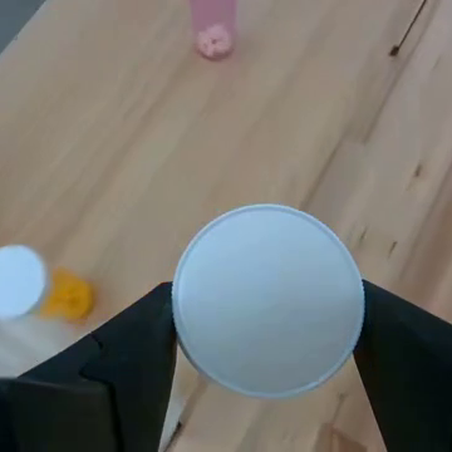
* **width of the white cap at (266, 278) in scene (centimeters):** 4.5
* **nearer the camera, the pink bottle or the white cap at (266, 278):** white cap
